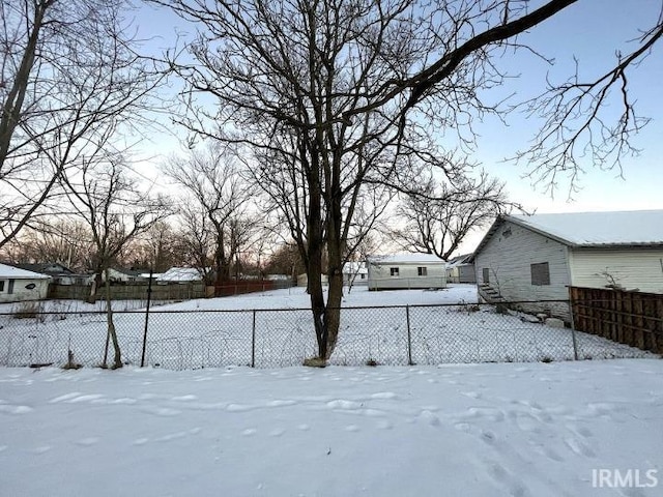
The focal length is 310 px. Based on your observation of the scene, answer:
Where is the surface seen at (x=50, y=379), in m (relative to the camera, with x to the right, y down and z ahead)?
(-4.49, 2.09, 5.02)

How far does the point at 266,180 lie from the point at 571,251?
11.3 metres

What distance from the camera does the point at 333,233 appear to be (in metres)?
7.62

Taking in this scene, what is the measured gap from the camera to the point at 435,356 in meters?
6.64

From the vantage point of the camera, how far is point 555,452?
266 centimetres

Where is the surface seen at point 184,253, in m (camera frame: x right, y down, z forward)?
(-16.31, 0.52, 35.03)

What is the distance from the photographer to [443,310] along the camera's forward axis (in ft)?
50.4

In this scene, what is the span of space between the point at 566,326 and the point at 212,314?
14330 mm

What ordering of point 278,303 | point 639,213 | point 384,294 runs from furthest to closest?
point 384,294, point 278,303, point 639,213

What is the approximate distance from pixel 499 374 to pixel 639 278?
1012 cm

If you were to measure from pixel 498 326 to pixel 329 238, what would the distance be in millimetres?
6844

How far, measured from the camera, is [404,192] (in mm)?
6992

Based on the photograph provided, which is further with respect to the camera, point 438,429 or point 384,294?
point 384,294

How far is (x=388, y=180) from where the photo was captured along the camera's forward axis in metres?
8.06

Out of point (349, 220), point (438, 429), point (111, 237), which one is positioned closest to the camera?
point (438, 429)

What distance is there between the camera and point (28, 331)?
11.5 m

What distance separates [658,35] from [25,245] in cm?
949

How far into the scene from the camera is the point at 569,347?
7281 millimetres

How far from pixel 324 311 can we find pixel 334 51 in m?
4.82

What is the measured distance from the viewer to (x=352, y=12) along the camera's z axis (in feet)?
16.4

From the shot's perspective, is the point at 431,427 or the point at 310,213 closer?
the point at 431,427

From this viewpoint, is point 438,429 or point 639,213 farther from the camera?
point 639,213

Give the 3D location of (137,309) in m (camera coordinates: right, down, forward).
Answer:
(-11.99, 3.74, 19.44)
